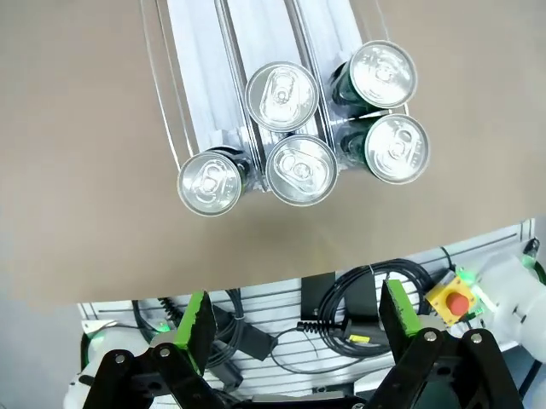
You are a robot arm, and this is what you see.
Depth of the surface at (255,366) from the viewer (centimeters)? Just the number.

61.3

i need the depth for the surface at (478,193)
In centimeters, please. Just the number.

35.9

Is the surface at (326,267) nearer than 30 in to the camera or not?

yep

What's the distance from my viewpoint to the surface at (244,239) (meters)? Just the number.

0.385

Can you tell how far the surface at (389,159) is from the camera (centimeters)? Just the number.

21.3

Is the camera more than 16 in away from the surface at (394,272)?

yep

